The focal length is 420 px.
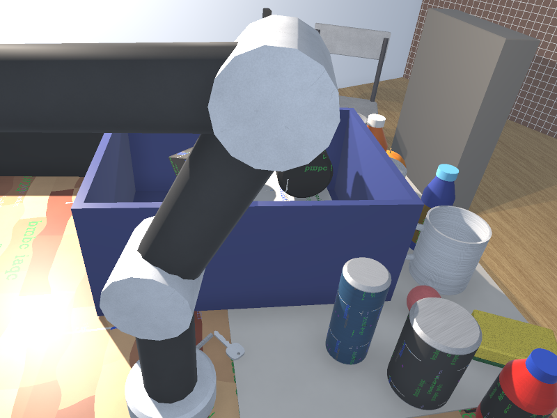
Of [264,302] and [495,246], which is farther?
[495,246]

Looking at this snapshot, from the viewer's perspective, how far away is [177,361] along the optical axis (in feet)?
1.26

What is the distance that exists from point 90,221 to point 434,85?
7.361 feet

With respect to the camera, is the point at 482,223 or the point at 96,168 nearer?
the point at 96,168

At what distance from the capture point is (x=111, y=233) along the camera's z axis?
46.4 centimetres

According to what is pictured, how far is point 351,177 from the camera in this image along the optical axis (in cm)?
72.7

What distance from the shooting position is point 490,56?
6.176ft

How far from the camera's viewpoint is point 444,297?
0.62 meters

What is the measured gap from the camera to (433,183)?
0.64 m

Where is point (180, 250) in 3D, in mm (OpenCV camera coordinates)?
(-70, 30, 299)

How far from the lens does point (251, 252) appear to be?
0.51 meters

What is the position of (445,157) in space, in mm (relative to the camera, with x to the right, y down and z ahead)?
(899, -275, 2239)

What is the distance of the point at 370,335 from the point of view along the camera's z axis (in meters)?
0.48

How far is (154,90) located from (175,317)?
0.17 m

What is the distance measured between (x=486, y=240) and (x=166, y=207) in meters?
0.46

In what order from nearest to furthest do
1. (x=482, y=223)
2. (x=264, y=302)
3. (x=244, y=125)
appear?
(x=244, y=125), (x=264, y=302), (x=482, y=223)

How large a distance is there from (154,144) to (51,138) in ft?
0.64
